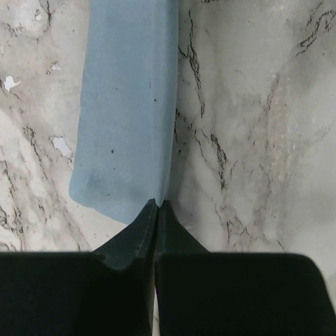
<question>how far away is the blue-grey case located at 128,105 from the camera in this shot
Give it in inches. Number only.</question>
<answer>5.4</answer>
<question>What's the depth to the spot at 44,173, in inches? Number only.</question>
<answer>6.2</answer>
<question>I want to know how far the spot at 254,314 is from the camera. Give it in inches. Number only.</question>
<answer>1.1</answer>
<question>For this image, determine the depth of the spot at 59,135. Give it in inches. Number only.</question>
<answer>5.9</answer>
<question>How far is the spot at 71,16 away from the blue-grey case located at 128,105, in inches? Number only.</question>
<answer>1.9</answer>
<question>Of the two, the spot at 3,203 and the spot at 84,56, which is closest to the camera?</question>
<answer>spot at 84,56</answer>
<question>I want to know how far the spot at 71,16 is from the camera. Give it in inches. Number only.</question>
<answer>5.2</answer>
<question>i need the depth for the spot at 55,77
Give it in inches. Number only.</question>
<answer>5.6</answer>
